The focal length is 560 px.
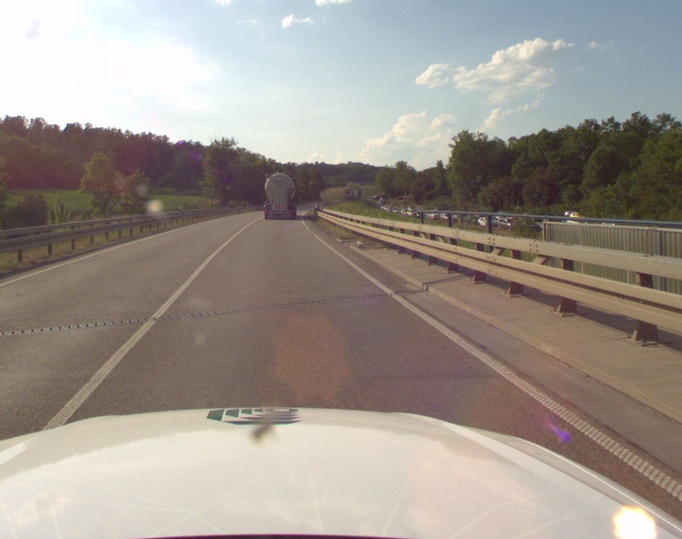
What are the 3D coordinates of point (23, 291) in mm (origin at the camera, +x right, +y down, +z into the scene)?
(-5733, 444, 9299)

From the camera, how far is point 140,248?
58.5 feet

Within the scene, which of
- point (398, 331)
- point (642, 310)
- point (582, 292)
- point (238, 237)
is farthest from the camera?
point (238, 237)

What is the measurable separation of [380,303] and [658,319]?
3.99m

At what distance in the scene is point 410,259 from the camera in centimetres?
1356

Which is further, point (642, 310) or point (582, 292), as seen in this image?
point (582, 292)

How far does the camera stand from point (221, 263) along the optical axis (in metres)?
13.6

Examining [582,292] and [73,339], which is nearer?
[73,339]

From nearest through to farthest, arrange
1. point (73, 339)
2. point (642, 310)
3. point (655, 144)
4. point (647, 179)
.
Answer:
point (642, 310) → point (73, 339) → point (647, 179) → point (655, 144)

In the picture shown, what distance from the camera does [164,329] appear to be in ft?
21.9

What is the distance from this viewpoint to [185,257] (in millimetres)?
15088

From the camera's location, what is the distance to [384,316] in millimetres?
7912

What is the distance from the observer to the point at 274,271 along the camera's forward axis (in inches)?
485

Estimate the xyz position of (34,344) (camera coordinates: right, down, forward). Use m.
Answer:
(-3.41, 0.84, 5.80)

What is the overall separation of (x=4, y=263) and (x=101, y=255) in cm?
265

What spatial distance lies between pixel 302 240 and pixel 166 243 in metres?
5.25

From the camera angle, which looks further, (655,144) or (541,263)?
(655,144)

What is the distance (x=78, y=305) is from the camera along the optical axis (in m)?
8.16

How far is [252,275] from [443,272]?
12.5ft

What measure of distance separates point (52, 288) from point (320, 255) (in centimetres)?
778

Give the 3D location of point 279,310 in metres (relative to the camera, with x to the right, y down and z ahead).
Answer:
(-0.94, 0.57, 8.04)

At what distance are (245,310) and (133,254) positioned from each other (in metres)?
9.54

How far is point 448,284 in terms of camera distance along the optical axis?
9921 millimetres
